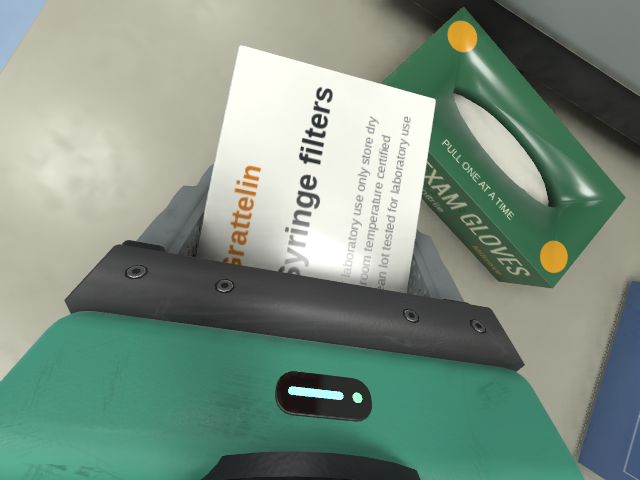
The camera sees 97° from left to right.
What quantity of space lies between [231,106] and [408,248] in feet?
0.31

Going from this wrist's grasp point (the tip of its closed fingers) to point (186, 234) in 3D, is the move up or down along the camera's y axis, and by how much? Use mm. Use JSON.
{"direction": "down", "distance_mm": 21}

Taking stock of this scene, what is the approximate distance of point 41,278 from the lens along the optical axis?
24.5cm

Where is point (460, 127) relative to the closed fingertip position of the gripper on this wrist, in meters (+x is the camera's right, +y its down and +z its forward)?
(0.127, -0.074, 0.081)

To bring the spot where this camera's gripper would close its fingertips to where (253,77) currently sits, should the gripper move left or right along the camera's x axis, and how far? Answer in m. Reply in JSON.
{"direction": "left", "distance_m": 0.023}

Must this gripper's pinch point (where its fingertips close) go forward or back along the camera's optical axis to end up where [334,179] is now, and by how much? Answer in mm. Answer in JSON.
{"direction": "back", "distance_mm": 43}

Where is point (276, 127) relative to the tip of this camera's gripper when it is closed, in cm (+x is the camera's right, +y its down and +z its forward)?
(-1.3, -2.3, -4.6)

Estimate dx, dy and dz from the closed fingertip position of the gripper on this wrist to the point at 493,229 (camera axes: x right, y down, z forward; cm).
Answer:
(15.9, 1.4, 8.9)

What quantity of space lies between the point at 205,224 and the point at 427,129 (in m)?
0.10

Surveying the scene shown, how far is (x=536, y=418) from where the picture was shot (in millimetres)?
62

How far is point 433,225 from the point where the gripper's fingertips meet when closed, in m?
0.19

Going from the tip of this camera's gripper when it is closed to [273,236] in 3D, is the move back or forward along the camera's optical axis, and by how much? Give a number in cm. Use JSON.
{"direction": "back", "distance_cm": 4.8}

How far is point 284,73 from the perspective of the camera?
0.391 ft

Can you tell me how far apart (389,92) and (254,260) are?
9.5cm

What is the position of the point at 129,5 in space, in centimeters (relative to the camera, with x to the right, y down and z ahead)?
(-18.0, -22.1, 26.7)

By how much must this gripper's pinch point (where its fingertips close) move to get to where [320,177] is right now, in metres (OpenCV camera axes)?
(0.005, -0.003, -0.044)

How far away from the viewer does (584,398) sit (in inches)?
12.75

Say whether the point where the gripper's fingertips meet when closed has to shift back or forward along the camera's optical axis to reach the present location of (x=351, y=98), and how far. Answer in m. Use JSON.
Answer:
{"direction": "back", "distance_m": 0.040}

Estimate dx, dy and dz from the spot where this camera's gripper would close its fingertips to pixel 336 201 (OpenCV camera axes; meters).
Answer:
(0.012, 0.007, -0.043)

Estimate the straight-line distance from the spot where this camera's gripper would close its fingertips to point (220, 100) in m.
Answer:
0.18
